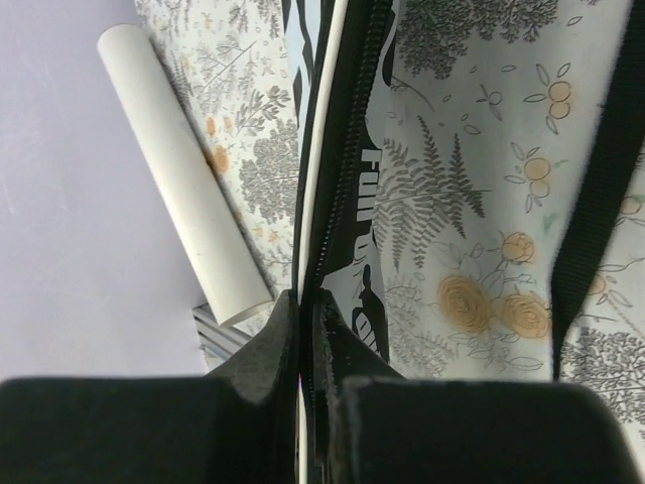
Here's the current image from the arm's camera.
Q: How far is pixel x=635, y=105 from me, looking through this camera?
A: 178 millimeters
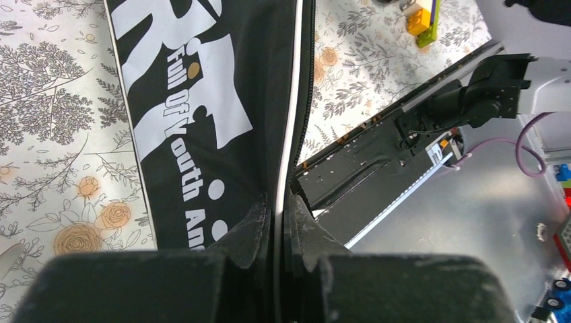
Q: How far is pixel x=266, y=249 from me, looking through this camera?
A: 80 millimeters
